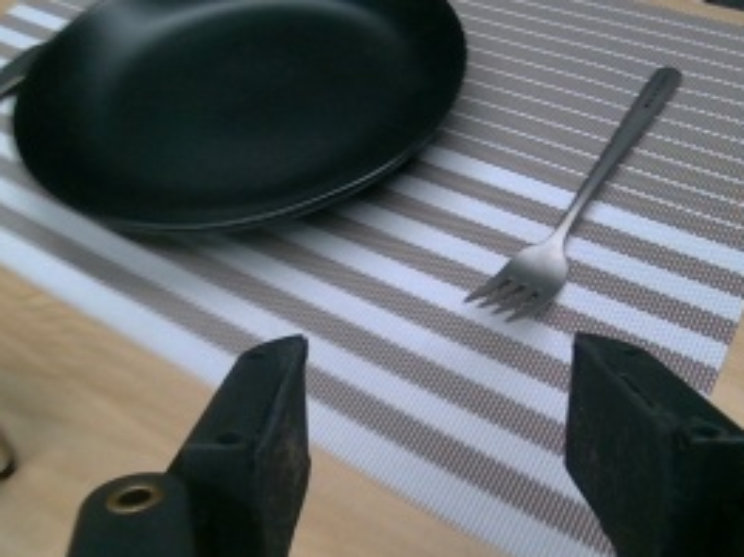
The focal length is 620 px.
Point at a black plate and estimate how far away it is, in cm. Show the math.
Location: (233, 97)
Opposite edges: (15, 115), (445, 115)
Span in pixels = 445 - 15 = 430 px
Real span ≈ 19.7 cm
Distance from the camera = focal length · real span / span in pixels = 620 · 19.7 / 430 = 28.4 cm
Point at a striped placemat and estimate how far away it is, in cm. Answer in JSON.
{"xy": [456, 383], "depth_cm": 21.9}
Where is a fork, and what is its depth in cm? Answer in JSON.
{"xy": [584, 190], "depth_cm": 25.6}
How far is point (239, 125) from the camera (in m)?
0.292
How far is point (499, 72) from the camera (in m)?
0.310
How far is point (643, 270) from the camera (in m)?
0.239
